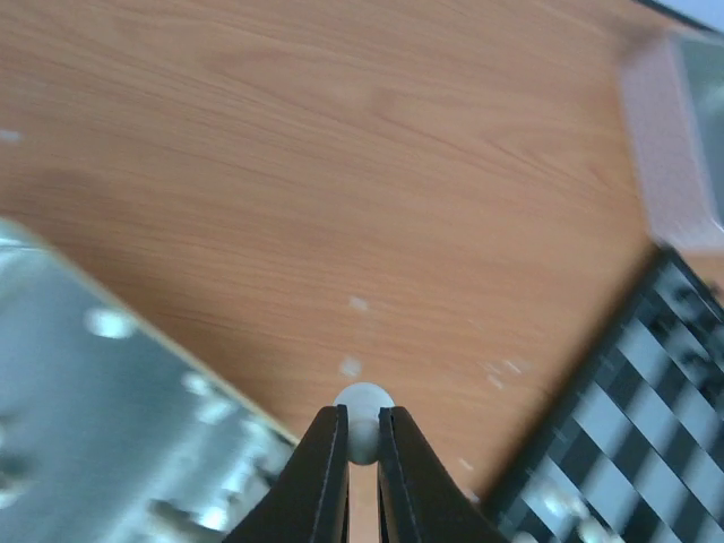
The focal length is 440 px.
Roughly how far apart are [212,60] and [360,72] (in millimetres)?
97

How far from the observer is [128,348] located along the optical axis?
0.722 feet

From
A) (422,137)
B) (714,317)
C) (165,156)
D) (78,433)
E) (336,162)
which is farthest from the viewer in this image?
(714,317)

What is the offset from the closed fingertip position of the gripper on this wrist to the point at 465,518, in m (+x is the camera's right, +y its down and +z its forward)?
(0.012, -0.005, -0.041)

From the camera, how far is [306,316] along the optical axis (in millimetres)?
257

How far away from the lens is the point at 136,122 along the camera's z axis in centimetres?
24.7

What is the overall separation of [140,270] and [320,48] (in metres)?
0.19

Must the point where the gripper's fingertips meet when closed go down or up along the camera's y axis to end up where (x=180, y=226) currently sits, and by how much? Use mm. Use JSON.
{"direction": "up", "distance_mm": 60}

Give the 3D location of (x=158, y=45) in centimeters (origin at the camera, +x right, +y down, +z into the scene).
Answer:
(-11.9, -13.5, 26.0)

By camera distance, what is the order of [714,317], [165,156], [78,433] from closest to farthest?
1. [78,433]
2. [165,156]
3. [714,317]

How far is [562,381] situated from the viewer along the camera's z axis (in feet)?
1.01

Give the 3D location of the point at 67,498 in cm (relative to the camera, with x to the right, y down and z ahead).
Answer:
(-13.3, 10.3, 20.0)

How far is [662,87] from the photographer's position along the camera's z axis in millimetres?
352

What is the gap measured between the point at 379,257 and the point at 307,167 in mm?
72

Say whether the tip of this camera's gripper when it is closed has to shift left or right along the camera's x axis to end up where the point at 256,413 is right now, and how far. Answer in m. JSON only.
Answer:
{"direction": "left", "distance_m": 0.054}

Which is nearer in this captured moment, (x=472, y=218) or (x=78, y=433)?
(x=78, y=433)

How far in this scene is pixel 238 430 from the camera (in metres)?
0.23

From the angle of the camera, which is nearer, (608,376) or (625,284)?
(608,376)

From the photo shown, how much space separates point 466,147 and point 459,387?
169 mm

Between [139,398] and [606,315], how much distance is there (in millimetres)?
319

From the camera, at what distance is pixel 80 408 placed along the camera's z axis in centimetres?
20.9

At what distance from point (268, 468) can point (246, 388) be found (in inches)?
1.68

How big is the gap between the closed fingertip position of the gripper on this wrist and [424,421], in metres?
0.19

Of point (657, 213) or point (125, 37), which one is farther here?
point (657, 213)

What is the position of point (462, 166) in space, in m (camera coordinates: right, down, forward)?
(0.074, -0.076, 0.316)

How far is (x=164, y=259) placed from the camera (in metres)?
0.24

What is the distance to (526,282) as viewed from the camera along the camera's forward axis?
1.029 feet
